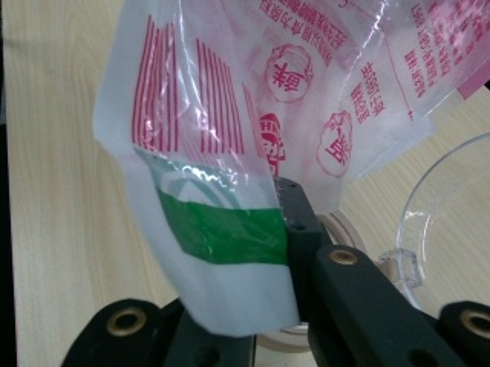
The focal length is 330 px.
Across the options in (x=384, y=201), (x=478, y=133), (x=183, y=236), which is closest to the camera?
(x=183, y=236)

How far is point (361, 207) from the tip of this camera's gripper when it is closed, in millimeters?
217

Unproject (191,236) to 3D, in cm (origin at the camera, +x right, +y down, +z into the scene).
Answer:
(-1.1, 1.1, 6.9)

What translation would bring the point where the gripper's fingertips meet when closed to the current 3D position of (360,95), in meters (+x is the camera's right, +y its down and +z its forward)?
(0.043, -0.044, 0.032)

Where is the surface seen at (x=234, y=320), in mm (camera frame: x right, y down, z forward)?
(-2, 26, 63)

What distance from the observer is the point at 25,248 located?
0.22 m

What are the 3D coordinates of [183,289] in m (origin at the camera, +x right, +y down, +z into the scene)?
(-0.012, 0.021, 0.065)

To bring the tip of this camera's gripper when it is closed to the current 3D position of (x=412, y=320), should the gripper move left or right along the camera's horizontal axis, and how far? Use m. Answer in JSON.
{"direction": "right", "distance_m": 0.021}

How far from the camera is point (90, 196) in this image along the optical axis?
0.821ft

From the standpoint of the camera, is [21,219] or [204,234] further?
[21,219]

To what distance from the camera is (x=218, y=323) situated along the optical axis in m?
0.06

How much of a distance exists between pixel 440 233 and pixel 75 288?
0.31m

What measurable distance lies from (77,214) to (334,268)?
22.1cm

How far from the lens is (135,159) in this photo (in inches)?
2.80

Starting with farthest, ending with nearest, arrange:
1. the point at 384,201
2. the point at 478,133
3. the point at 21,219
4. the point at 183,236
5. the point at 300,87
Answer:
the point at 478,133 > the point at 384,201 > the point at 21,219 > the point at 300,87 > the point at 183,236

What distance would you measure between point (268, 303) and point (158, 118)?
0.153ft

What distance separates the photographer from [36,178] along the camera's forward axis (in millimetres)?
248

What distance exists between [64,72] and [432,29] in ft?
1.02

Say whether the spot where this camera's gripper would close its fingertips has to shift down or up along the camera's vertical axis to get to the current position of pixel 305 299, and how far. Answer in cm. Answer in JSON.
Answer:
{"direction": "down", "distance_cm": 2.0}

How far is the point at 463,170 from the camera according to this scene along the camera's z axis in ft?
0.49

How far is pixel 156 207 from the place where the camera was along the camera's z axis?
7.0 cm

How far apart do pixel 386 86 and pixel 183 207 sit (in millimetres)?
116

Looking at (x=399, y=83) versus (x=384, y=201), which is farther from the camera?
(x=384, y=201)

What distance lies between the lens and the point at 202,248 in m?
0.07

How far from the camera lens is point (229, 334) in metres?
0.06

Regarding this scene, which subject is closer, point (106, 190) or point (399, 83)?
point (399, 83)
